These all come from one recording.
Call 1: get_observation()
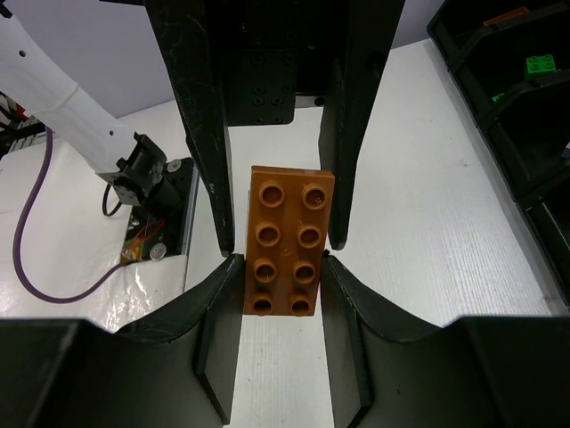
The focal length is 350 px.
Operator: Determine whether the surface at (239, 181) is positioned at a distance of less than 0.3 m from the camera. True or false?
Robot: false
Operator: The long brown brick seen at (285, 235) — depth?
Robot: approximately 0.138 m
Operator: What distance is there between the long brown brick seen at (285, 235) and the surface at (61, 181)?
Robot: approximately 0.786 m
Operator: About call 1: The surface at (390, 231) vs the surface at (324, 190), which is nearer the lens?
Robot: the surface at (324, 190)
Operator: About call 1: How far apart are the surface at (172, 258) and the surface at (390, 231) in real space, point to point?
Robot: approximately 0.325 m
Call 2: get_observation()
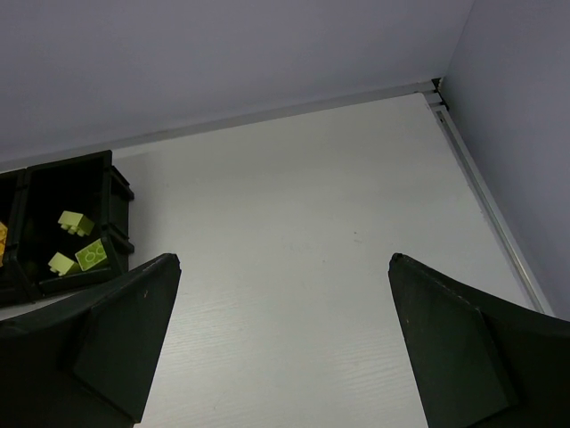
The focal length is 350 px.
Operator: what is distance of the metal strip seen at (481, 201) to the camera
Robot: approximately 0.497 m
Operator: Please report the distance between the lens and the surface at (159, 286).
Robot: approximately 0.131 m
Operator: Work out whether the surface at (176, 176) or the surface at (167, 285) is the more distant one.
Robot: the surface at (176, 176)
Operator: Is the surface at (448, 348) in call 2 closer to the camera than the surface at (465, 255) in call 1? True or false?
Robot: true
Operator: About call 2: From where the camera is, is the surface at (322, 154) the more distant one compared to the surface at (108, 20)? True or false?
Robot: true
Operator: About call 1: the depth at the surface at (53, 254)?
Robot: approximately 0.642 m
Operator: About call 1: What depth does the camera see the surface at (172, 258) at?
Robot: approximately 0.543 m
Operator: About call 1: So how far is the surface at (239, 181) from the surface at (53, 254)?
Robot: approximately 0.379 m
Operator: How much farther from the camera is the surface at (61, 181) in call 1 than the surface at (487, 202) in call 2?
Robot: 0.258 m
